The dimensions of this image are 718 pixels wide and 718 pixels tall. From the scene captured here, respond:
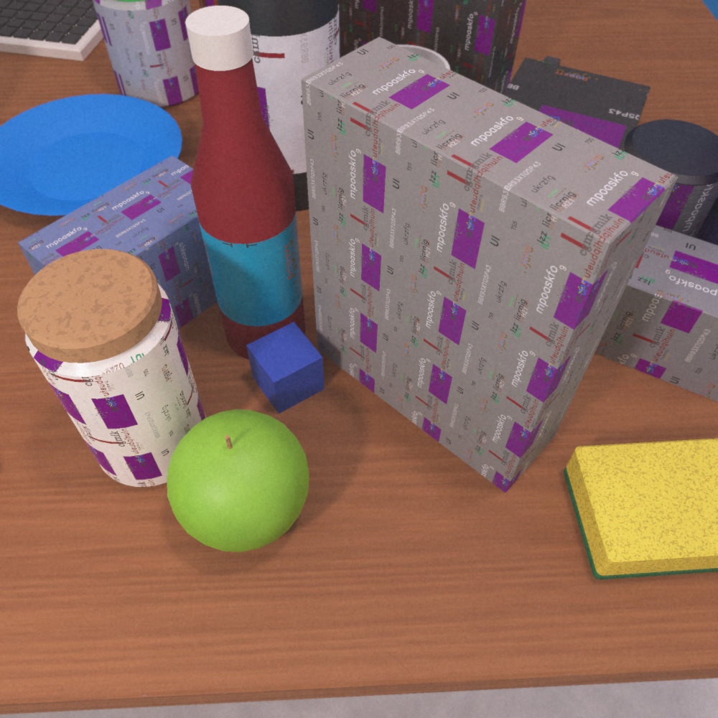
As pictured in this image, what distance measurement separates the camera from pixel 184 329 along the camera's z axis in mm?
501

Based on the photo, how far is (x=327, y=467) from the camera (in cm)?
43.2

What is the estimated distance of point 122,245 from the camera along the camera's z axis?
43.1 centimetres

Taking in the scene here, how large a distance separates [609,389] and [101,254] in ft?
1.133

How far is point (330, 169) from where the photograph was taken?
0.348 meters

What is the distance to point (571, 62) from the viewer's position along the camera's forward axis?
743 mm

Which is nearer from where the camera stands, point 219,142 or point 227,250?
point 219,142

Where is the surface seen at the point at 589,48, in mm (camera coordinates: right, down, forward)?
(265, -356, 762)

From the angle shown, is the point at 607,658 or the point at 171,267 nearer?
the point at 607,658

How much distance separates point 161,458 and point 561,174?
27.1cm

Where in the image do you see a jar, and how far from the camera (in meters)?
(113, 360), 0.324 meters

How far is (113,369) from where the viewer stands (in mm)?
324

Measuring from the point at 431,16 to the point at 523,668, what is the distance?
55.0 cm

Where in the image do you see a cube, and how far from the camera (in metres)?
(286, 367), 0.435 metres

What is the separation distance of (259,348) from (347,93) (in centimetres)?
18.6

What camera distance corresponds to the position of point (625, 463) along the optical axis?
1.315 feet

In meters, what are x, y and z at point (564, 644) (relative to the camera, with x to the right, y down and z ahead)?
(0.114, 0.158, 0.367)

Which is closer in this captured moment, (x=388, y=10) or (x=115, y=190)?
(x=115, y=190)

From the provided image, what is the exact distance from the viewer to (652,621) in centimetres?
37.5
